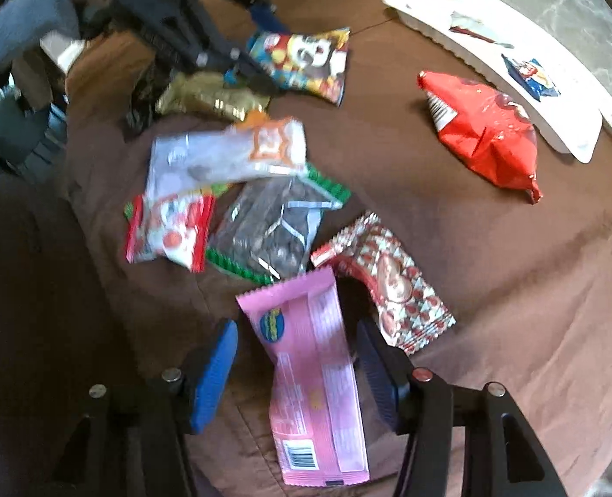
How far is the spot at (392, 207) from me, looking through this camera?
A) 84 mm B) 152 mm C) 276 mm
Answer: B)
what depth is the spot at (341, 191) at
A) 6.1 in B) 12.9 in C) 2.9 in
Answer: A)
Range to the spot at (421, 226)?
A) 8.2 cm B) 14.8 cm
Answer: B)
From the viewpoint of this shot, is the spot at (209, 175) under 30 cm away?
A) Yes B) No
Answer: A)
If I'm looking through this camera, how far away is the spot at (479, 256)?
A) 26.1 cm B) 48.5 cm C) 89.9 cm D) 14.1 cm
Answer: D)
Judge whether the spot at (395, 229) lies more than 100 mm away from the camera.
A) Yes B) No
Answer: A)
